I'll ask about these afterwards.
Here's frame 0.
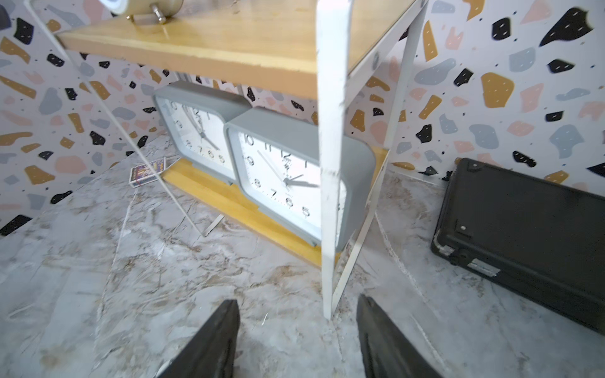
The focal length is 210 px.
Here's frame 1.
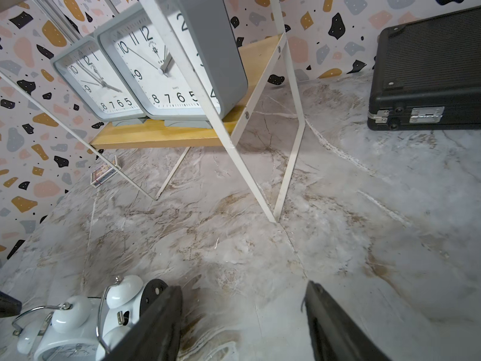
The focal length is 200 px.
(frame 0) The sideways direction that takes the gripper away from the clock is right.
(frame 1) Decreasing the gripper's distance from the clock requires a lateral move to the left.
